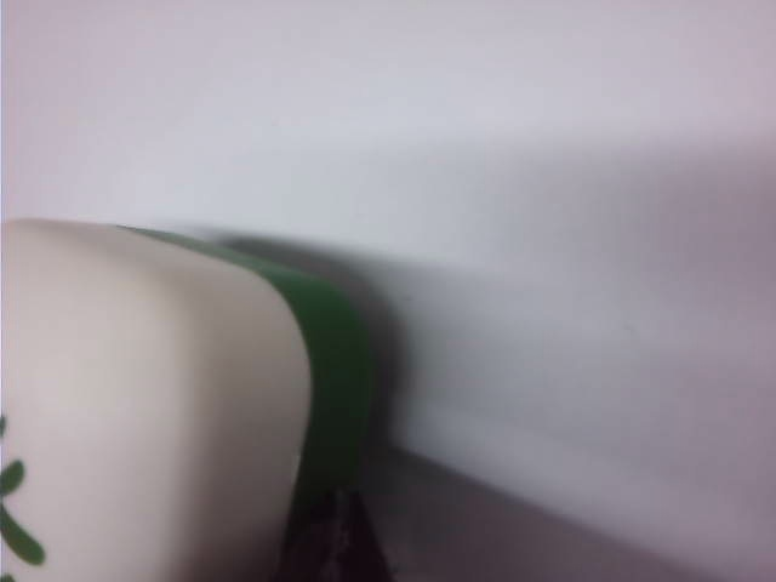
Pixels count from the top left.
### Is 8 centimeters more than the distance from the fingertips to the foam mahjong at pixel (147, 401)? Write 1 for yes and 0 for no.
1

